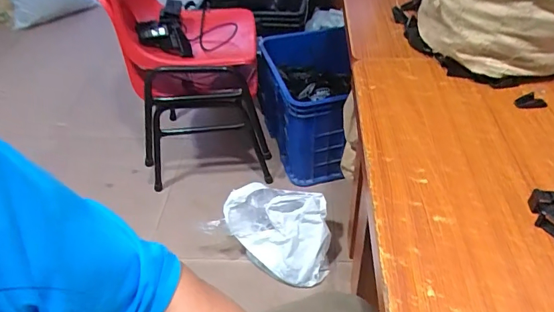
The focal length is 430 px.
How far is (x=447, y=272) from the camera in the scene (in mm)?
404

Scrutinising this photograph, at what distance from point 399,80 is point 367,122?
13.9cm

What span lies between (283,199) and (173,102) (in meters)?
0.376

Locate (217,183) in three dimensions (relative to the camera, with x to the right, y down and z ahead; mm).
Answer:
(-181, 84, 1313)

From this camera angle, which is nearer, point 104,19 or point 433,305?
point 433,305

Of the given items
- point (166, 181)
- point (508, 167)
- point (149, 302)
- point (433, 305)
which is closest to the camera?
point (149, 302)

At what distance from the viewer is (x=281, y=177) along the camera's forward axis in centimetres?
135.9

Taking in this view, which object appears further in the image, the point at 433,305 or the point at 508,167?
the point at 508,167

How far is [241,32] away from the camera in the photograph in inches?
49.82

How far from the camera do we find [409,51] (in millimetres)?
735

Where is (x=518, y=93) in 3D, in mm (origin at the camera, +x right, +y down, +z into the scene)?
(359, -93, 634)

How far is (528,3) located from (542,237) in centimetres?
32.3

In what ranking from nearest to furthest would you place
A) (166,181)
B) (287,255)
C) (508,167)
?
(508,167) < (287,255) < (166,181)

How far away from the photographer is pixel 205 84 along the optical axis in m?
1.208

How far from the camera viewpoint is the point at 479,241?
0.433 meters

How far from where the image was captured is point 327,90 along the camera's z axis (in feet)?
4.581

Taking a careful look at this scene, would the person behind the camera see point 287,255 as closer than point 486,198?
No

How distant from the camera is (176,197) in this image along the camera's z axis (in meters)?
1.348

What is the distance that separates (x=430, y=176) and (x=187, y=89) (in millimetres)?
888

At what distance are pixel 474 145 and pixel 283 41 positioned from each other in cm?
103.1

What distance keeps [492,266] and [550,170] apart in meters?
0.182

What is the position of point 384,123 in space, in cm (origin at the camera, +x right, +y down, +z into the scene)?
(14.9, -4.5, 59.2)

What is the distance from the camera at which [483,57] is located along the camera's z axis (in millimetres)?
639
